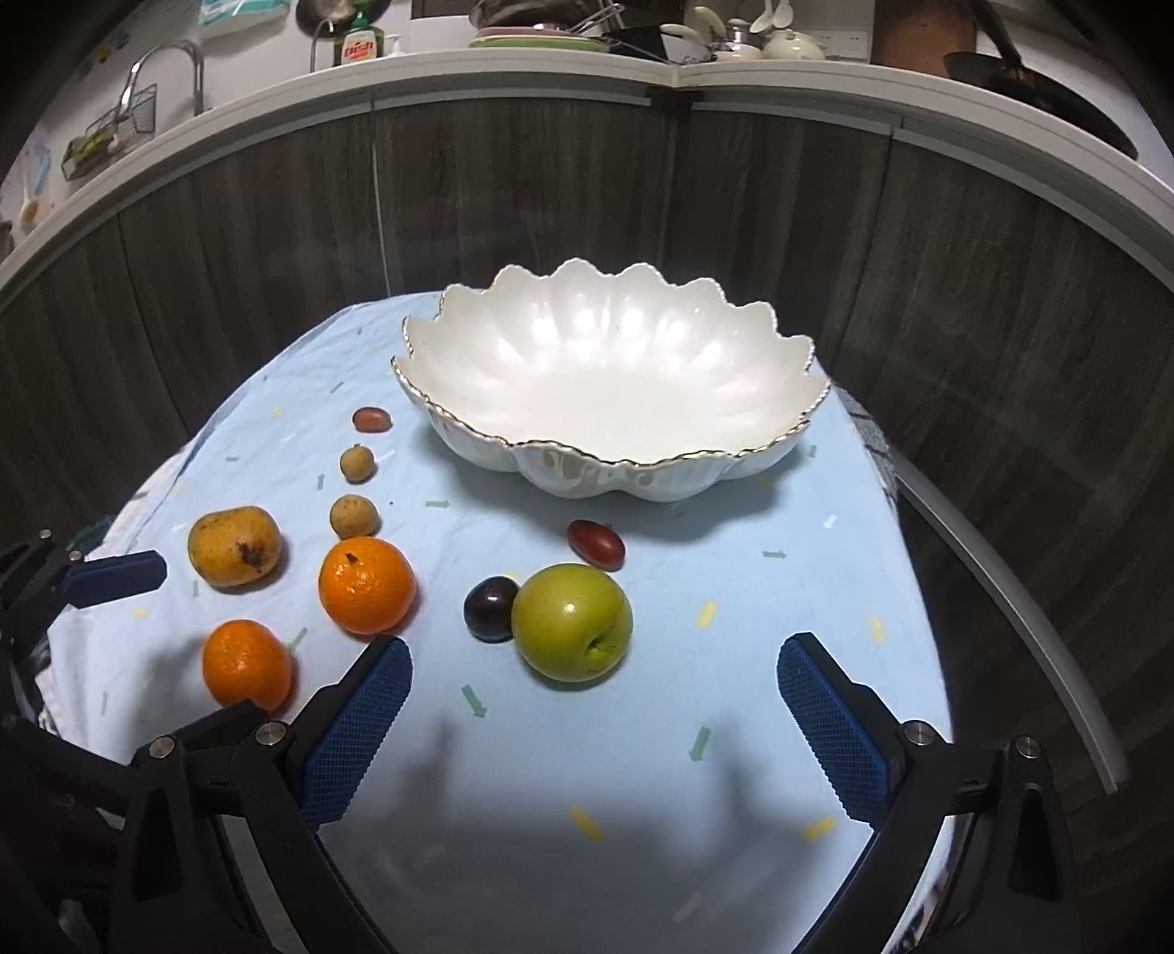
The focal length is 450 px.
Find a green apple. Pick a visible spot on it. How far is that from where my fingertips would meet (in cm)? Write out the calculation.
Where the fingertips would meet: at (596, 631), depth ≈ 12.9 cm
Green apple: at (572, 614), depth ≈ 16.0 cm
Forward = object depth - fingertip depth = 16.0 - 12.9 = 3.1 cm
Right of the fingertips ≈ -0.8 cm
Down from the fingertips ≈ 0.2 cm
Distance = √(forward² + right² + down²) = √(3.1² + (-0.8)² + 0.2²) = 3.2 cm
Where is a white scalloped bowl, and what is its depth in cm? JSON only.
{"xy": [577, 379], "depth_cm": 34.2}
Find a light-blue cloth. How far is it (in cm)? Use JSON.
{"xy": [556, 823], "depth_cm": 13.8}
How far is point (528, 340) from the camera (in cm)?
36.6
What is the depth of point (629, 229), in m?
0.620
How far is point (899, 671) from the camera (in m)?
0.177
